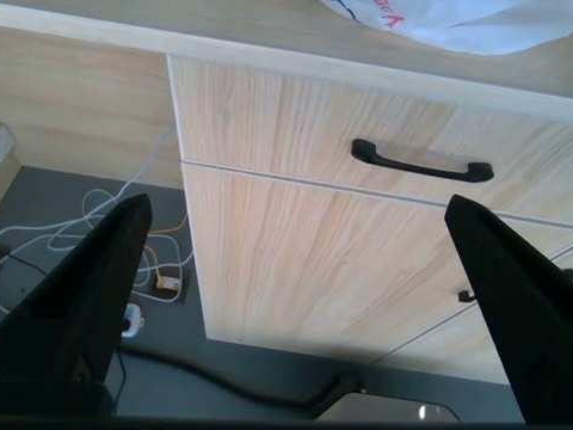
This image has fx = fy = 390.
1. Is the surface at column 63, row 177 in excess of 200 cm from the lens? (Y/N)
N.
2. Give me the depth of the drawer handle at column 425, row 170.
35.6 cm.
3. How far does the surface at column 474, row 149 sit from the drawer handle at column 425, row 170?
4.4 cm.
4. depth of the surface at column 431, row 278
57.5 cm.
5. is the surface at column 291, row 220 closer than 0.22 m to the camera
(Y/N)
N.
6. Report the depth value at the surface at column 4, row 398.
6.3 cm.
